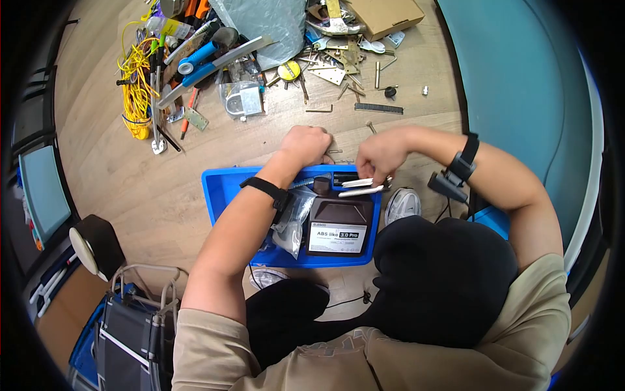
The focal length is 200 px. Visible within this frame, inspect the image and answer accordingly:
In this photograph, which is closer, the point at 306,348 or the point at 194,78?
the point at 306,348

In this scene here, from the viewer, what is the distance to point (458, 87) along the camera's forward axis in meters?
0.394

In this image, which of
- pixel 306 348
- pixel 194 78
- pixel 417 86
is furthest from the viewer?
pixel 417 86

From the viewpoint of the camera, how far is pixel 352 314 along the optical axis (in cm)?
76.9

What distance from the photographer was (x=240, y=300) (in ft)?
0.801

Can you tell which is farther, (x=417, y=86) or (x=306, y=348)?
(x=417, y=86)

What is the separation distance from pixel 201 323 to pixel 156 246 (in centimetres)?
69.7

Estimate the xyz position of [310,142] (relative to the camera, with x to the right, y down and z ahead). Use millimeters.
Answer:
(1, -108, 383)

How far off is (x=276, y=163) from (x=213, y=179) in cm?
23.9

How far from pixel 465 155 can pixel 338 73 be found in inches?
13.31

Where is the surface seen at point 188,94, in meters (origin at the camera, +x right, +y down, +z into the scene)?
(-0.340, -0.287, 0.428)

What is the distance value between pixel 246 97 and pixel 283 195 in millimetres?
266

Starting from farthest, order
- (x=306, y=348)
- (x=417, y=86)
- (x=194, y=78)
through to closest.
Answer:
(x=417, y=86)
(x=194, y=78)
(x=306, y=348)

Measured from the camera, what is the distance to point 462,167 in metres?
0.221

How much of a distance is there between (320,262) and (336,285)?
202 millimetres

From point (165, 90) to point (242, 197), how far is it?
406 millimetres

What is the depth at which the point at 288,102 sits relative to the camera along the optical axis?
451mm

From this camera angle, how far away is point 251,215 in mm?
285

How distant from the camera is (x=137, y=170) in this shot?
52.7 centimetres

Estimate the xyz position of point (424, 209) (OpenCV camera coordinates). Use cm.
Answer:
(36.1, 3.7, 55.9)

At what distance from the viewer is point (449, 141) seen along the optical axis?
0.230 m

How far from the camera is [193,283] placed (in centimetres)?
22.1

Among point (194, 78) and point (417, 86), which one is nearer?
point (194, 78)
